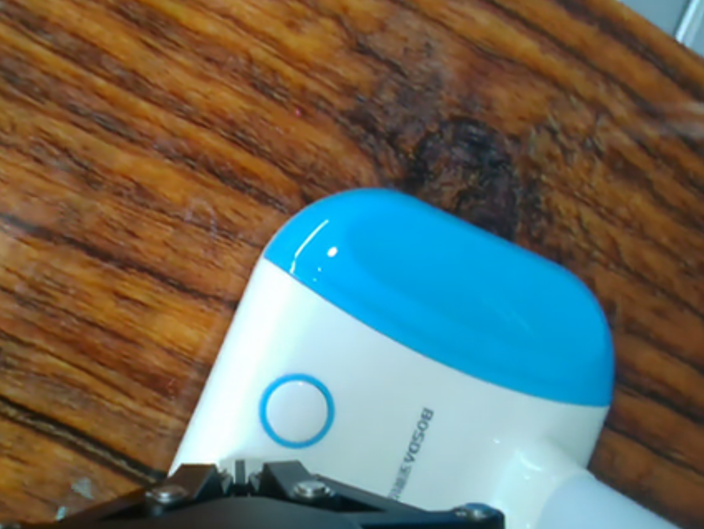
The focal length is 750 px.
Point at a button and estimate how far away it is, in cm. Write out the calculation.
Position in the image: (297, 412)
Edge pixels: (297, 375), (297, 448)
Size in the image = 448 - 375 = 73 px
True size ~ 2.5 cm
Distance = focal length * true size / size in the image = 750 * 2.5 / 73 = 25.7 cm
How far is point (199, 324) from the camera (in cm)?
28.0
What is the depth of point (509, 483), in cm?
27.4
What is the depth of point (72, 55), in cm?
26.0
